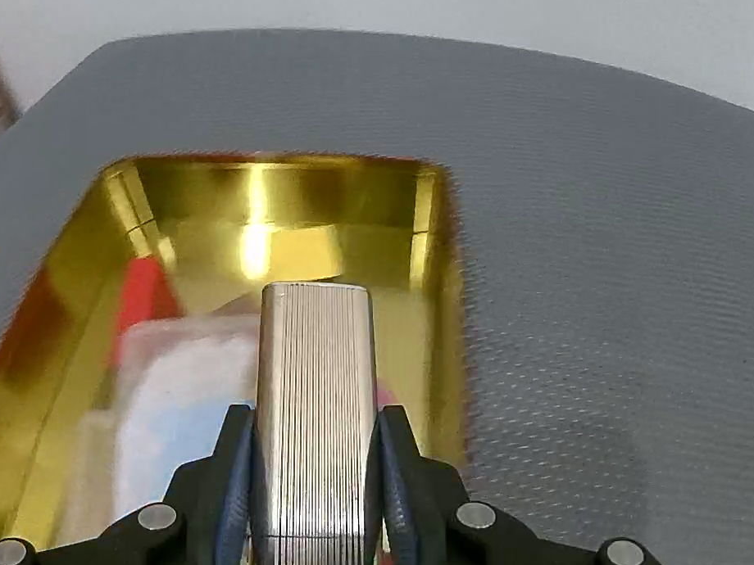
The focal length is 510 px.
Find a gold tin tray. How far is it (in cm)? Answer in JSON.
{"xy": [24, 390], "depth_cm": 20.6}
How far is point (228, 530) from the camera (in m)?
0.08
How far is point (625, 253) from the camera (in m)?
0.23
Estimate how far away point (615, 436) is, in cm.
17.4
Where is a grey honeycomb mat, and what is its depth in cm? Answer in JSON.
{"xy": [648, 309], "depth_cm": 20.7}
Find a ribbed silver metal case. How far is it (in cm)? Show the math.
Position in the image: (313, 448)
Edges: (254, 453), (376, 453)
Span in pixels = 376 - 254 = 122 px
Real span ≈ 2.7 cm
Depth = focal length · real span / span in pixels = 510 · 2.7 / 122 = 11.3 cm
